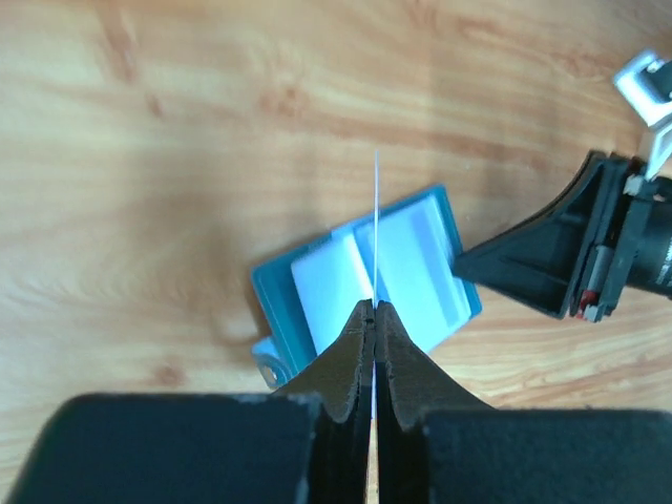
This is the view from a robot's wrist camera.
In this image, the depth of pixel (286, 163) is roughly 27.6 centimeters.
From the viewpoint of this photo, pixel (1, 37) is 21.8 centimeters away.
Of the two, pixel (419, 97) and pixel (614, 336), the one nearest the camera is pixel (419, 97).
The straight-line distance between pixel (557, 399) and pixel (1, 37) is 44.4 centimeters.
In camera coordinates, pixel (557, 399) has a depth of 38.2 centimeters.
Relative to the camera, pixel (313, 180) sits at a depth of 28.4 centimeters.
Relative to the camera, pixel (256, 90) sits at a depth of 26.9 centimeters.
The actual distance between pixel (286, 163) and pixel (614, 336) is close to 36.5 centimeters.
